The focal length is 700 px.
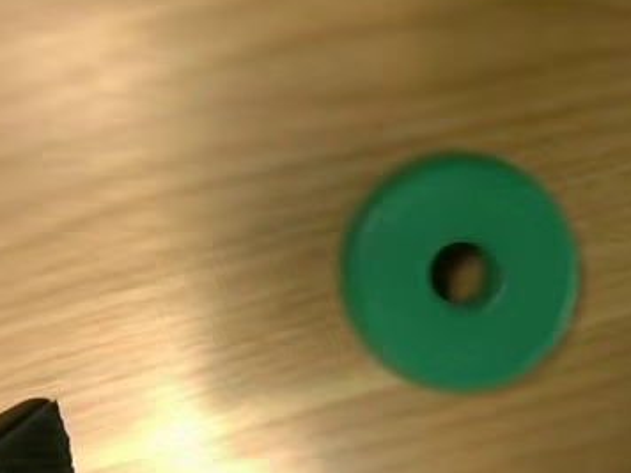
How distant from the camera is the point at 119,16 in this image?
17.7 cm

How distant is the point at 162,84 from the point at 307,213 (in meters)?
0.049

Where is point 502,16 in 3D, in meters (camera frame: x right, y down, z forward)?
(0.048, -0.057, 0.173)

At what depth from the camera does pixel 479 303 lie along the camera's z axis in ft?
0.520

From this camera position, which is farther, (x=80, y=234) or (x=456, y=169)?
(x=80, y=234)

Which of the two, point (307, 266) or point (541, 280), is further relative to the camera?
point (307, 266)

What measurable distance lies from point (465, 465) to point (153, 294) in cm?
9.0

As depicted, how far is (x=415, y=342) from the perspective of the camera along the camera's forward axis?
0.158 meters

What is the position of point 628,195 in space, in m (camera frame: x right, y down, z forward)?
(0.082, -0.011, 0.173)

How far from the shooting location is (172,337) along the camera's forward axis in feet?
0.590

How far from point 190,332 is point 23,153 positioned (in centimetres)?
6.1

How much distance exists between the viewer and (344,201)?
0.177 metres

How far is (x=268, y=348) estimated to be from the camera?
179 millimetres

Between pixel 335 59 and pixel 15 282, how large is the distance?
98 mm

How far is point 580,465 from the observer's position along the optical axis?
0.176m

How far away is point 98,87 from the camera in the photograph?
0.585ft

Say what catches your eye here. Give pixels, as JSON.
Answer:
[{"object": "dark green ring", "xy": [392, 294]}]
